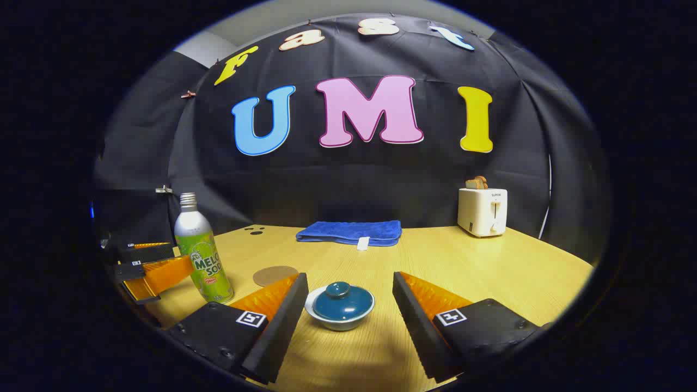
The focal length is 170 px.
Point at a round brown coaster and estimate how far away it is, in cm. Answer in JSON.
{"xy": [274, 275], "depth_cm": 31.2}
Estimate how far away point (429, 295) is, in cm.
9.8
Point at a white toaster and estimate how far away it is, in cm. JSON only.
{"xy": [482, 211], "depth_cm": 42.5}
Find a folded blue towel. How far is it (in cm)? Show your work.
Position in the image: (352, 232)
Opposite edges: (297, 233), (401, 233)
Apparent size = 401 - 297 = 104 px
Actual size ≈ 36.3 cm
Distance = focal length × actual size / apparent size = 170 × 36.3 / 104 = 59.3 cm
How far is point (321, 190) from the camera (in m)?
0.689
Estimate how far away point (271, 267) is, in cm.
35.8
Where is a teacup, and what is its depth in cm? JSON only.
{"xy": [339, 306], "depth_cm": 14.8}
